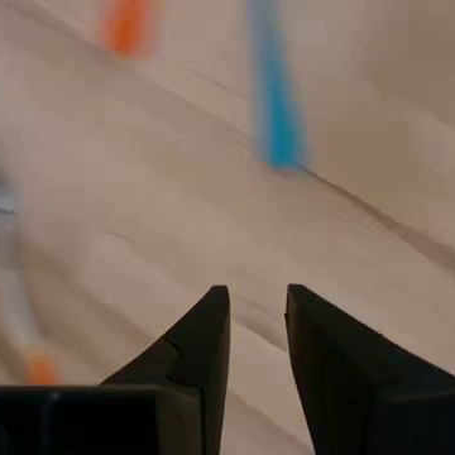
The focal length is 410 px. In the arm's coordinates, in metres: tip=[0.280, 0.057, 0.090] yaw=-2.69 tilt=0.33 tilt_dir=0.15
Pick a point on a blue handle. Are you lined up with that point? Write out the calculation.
Blue handle: pixel (274, 101)
Where the gripper would land: (307, 217)
Offset right in the image ≈ -0.018 m
Offset up in the image ≈ 0.054 m
Image right, in the arm's axes = (cos(yaw), sin(yaw)) = (cos(-2.69), sin(-2.69)) = (-0.900, -0.436)
Image up, in the arm's axes = (-sin(yaw), cos(yaw)) = (0.436, -0.900)
Move = offset right * image right + offset up * image up = -0.018 * (-0.900, -0.436) + 0.054 * (0.436, -0.900) = (0.040, -0.041) m
New position = tip + move = (0.280, 0.057) + (0.040, -0.041) = (0.320, 0.016) m
Distance to move = sqrt(0.040^2 + (-0.041)^2) = 0.057 m
Lined up (within 0.02 m)? 0.057 >= 0.02, so no
